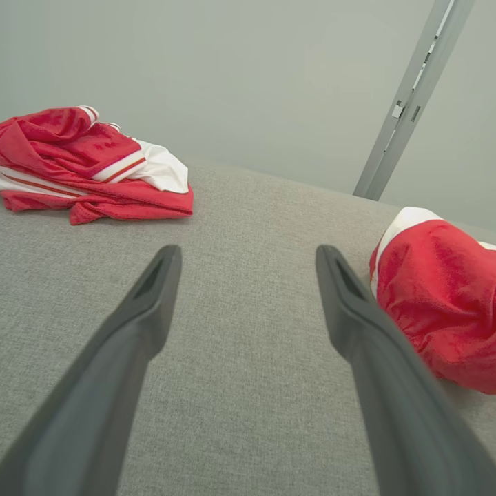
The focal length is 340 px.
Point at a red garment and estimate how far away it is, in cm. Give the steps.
Position in the image: (52, 143)
Edges: (82, 107), (89, 221)
Size in the image = sqrt((89 - 82)**2 + (221 - 107)**2) = 114 px
Physical size ~ 11.5 cm
Distance from the camera = focal length * physical size / size in the image = 340 * 11.5 / 114 = 34.3 cm
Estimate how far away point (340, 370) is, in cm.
24.6
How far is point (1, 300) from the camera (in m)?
0.234
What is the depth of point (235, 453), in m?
0.194
